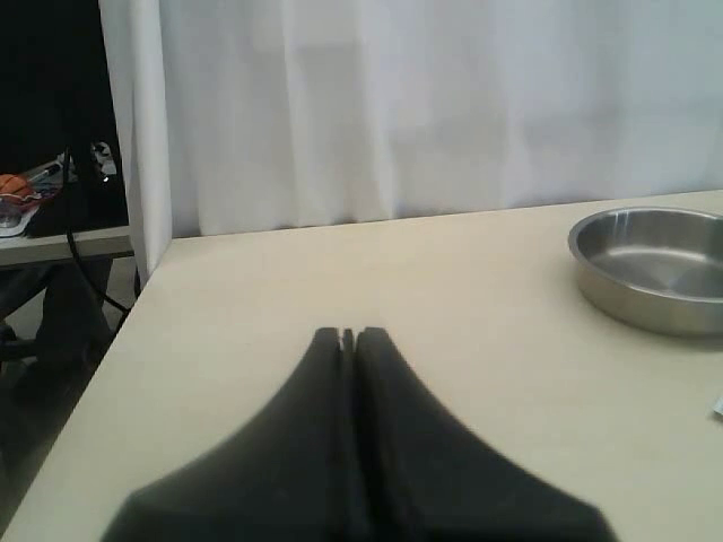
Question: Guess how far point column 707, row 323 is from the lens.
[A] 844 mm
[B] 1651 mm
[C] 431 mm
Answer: [C] 431 mm

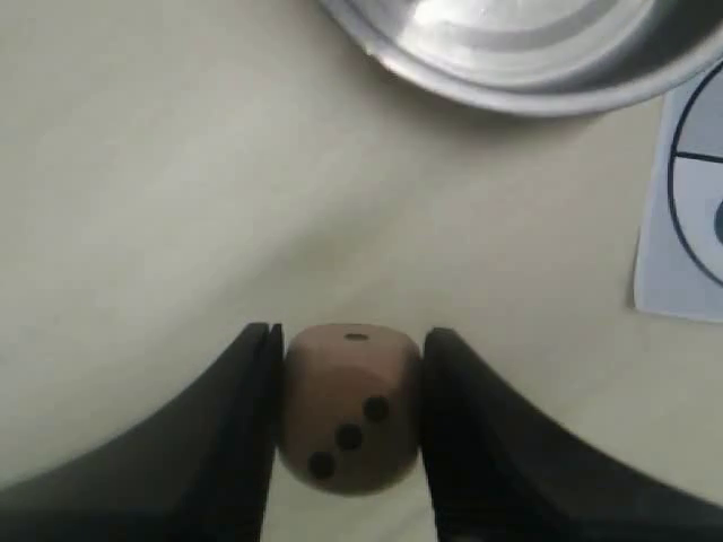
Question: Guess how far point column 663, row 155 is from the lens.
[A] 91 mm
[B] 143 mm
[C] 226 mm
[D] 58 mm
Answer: [C] 226 mm

